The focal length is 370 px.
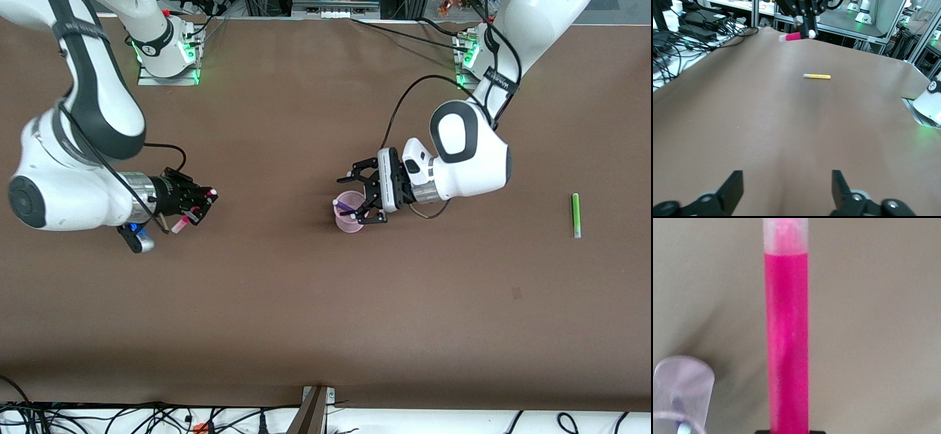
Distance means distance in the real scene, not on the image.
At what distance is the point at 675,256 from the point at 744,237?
7.8 centimetres

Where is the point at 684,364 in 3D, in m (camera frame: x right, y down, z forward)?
(-0.149, 0.050, 0.504)

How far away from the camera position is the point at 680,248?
400 millimetres

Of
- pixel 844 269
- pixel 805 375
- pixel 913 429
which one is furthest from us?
pixel 913 429

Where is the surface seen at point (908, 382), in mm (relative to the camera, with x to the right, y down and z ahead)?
(167, 84, 550)

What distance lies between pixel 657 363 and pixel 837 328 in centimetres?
25.0

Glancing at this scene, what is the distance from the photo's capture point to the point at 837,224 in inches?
15.06

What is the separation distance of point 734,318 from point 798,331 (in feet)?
1.132

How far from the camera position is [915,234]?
390 mm

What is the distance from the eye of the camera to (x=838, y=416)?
0.603 metres

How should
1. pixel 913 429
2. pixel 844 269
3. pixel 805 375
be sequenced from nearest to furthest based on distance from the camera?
pixel 805 375 → pixel 844 269 → pixel 913 429

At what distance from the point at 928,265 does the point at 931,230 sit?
4.5cm

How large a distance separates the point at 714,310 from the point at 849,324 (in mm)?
169

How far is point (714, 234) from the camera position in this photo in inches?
15.36

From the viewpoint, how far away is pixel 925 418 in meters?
0.613

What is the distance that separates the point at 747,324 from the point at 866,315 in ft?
0.492

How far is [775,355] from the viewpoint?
0.439 ft

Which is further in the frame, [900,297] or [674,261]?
[900,297]

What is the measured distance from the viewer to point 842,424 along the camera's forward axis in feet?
2.034

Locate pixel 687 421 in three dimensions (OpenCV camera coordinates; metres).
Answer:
(-0.130, 0.113, 0.452)

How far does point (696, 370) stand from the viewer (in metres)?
0.505

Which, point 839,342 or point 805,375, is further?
point 839,342

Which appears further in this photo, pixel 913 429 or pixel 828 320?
pixel 913 429
